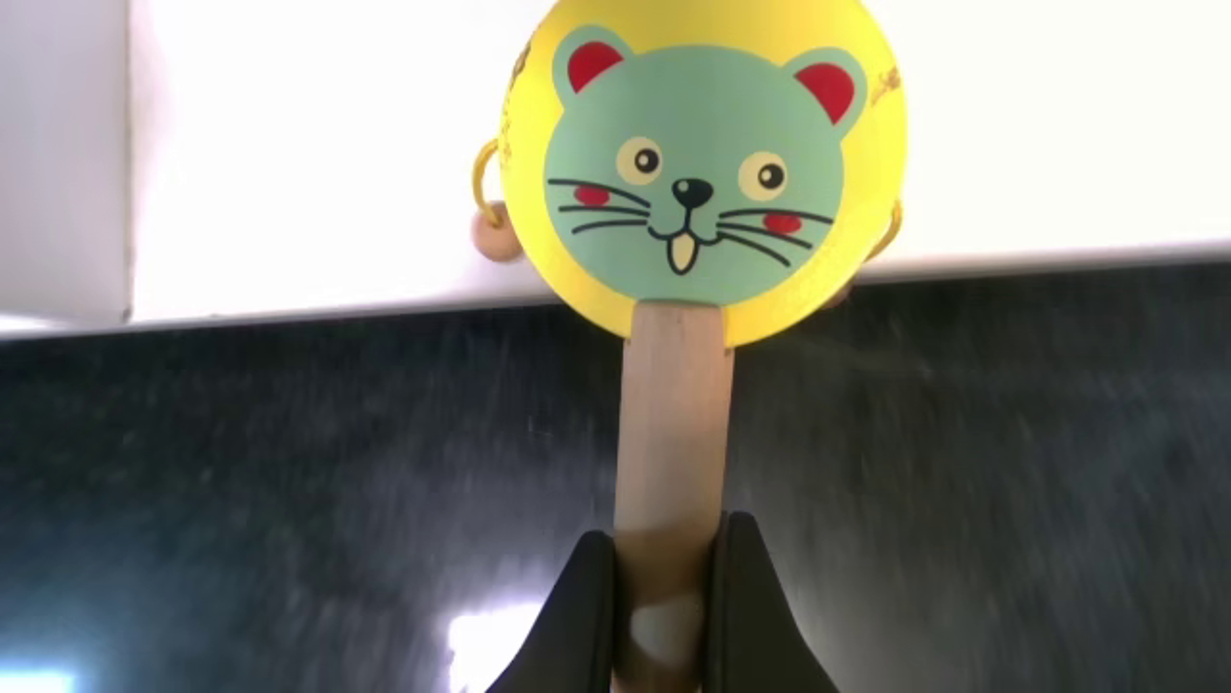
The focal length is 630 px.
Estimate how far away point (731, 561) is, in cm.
8.6
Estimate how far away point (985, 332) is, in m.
0.238
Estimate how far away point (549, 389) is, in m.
0.237
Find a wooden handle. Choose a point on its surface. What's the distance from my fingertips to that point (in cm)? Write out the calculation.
Where the fingertips would meet: at (614, 546), depth ≈ 9.9 cm
Wooden handle: at (678, 357), depth ≈ 8.7 cm
Forward = object depth − fingertip depth = 8.7 − 9.9 = -1.2 cm
Right of the fingertips ≈ 0.9 cm
Down from the fingertips ≈ -3.0 cm
Total distance = √(forward² + right² + down²) = √((-1.2)² + 0.9² + (-3.0)²) = 3.4 cm
